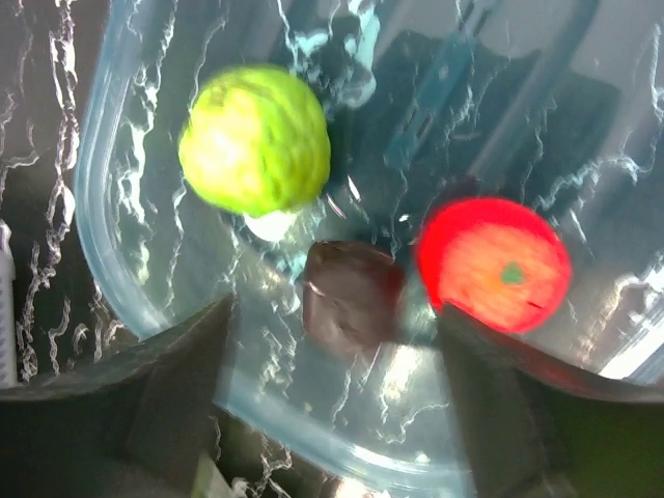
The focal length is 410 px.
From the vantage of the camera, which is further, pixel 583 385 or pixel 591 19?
pixel 591 19

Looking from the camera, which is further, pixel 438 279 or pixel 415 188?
pixel 415 188

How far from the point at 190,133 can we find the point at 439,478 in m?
0.258

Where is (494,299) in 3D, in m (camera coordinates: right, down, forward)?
(0.062, 0.018, 0.158)

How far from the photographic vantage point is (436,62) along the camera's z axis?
21.0 cm

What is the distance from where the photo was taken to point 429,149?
222mm

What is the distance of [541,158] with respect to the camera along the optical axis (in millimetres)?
208

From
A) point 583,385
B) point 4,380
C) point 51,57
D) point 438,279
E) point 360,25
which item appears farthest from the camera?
point 4,380

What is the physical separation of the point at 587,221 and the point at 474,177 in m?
0.062

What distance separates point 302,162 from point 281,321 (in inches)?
4.84

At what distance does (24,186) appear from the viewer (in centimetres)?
30.2

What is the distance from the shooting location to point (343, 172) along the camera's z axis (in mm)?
236

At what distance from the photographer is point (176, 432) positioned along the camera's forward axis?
0.094m

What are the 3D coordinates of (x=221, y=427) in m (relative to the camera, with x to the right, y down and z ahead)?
(-0.087, 0.132, 0.306)

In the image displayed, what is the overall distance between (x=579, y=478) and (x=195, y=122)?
0.177m

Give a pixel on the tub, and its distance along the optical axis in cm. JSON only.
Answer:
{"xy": [342, 457], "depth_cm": 28.3}

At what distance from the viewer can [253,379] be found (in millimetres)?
287

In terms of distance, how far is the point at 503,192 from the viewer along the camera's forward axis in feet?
0.711
